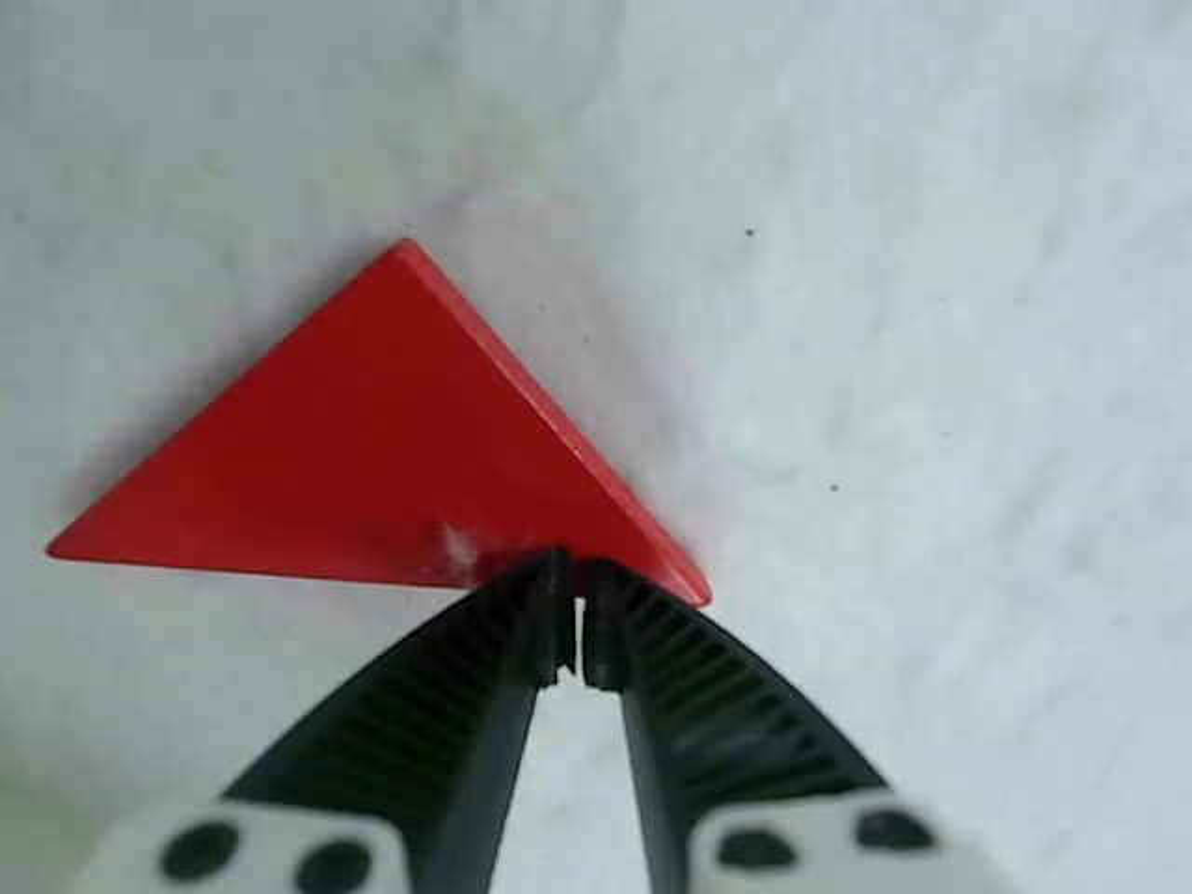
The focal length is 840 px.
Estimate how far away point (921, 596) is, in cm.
13.5
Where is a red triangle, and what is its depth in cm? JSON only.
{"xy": [375, 459], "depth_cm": 11.4}
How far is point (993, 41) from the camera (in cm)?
10.9
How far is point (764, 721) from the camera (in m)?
0.09
